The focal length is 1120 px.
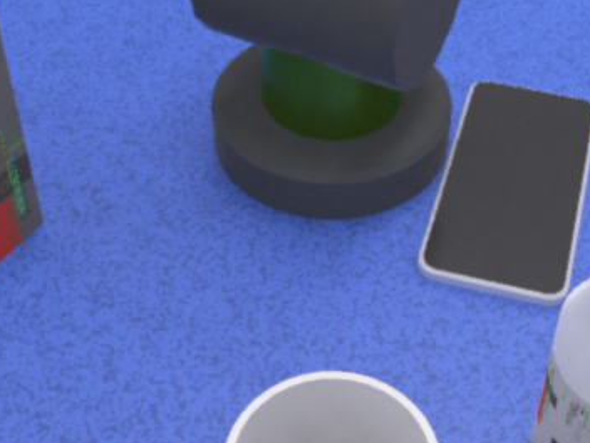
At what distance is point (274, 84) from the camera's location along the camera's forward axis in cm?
58.4

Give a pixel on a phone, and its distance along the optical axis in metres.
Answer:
(512, 193), 0.602 metres

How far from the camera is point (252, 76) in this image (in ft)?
2.068

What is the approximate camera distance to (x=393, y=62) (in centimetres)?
51.6

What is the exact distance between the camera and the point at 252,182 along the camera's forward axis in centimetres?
59.8

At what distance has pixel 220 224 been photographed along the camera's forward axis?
0.601m

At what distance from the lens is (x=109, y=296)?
0.568 metres

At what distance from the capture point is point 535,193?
1.976ft
